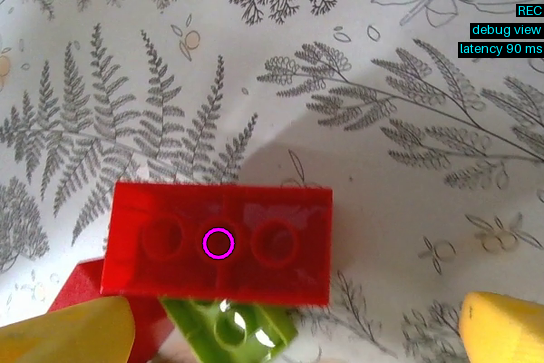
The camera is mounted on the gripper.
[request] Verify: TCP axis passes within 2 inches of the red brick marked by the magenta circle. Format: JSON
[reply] {"result": true}
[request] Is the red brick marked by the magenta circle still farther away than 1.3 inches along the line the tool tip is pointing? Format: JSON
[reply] {"result": false}
